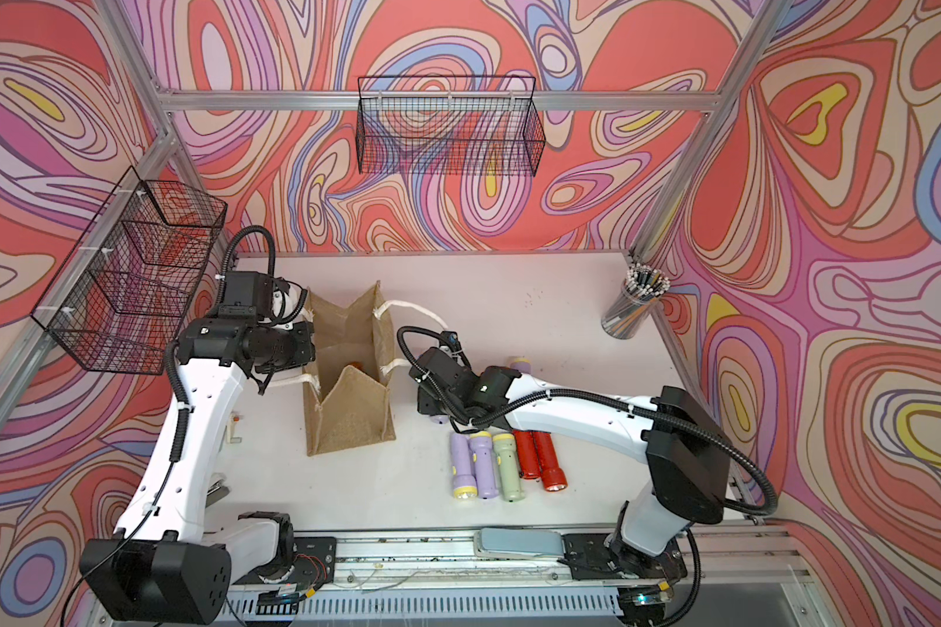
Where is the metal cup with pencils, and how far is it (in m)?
(642, 286), 0.920 m
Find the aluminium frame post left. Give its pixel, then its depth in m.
(174, 130), 0.946 m
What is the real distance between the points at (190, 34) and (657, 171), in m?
1.083
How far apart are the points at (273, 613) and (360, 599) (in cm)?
15.5
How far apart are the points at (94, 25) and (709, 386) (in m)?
1.430
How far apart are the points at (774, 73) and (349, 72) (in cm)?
81.6
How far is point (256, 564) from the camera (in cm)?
59.3
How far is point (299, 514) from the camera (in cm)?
82.9
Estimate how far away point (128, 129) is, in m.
0.845
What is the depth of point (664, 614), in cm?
70.8
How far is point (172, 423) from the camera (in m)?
0.438
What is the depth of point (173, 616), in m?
0.404
